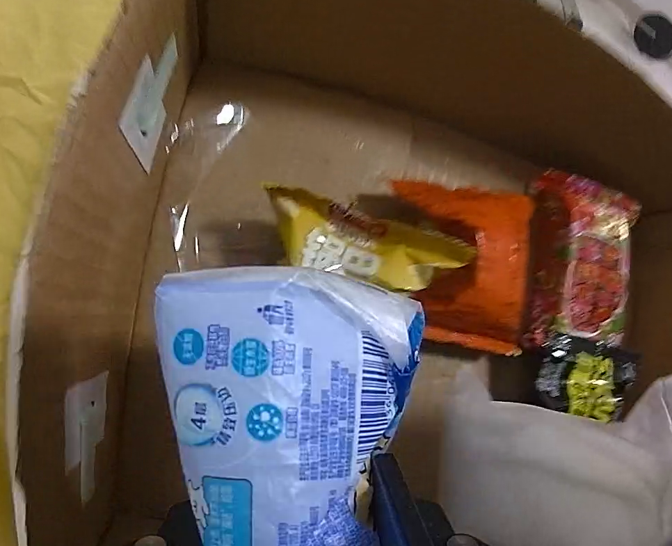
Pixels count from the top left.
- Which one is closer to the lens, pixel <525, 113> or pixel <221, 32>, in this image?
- Pixel <221, 32>, I think.
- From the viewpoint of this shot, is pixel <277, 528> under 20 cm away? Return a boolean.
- true
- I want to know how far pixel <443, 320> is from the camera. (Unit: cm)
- Around 18.6 cm.
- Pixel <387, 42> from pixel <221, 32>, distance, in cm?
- Approximately 7.5 cm.
